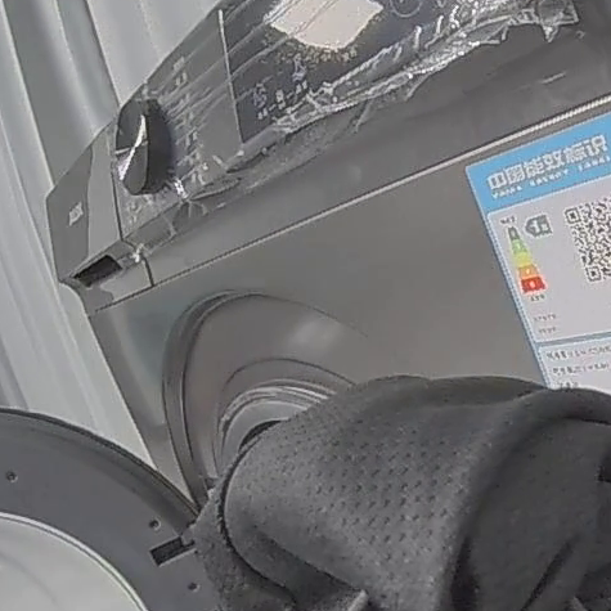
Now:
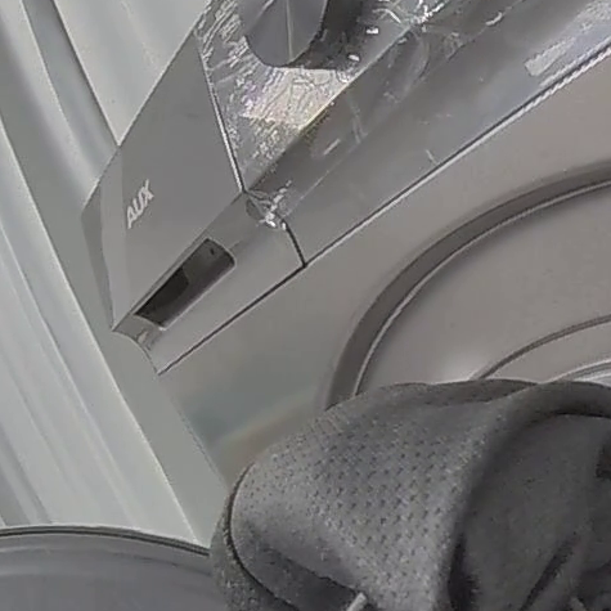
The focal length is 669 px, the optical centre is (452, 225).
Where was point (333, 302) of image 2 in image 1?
[166, 310]
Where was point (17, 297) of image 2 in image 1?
[11, 193]
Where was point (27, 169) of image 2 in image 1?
[31, 87]
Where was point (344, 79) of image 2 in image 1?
[160, 205]
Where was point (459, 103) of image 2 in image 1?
[209, 238]
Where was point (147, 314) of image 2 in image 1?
[78, 279]
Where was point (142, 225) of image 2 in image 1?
[73, 230]
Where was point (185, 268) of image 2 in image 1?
[96, 264]
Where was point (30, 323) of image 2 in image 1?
[20, 217]
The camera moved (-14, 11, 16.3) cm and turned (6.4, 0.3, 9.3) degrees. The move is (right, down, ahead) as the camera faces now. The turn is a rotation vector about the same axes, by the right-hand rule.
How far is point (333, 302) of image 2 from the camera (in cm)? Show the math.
In image 1: (166, 310)
Lens distortion: too large to triangulate
Estimated depth ≈ 27.9 cm
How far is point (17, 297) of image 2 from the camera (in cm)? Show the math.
In image 1: (11, 193)
Lens distortion: too large to triangulate
Estimated depth ≈ 141.4 cm
